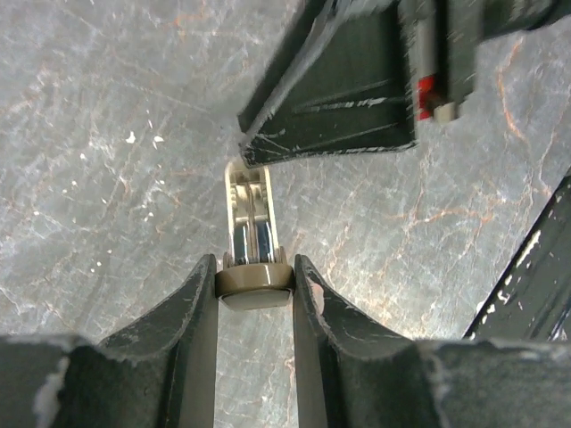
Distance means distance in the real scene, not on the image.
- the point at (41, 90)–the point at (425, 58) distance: 0.347m.
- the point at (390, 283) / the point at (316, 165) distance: 0.129m.
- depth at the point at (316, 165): 0.371m.
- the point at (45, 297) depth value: 0.309m.
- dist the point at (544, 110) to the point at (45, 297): 0.520m.
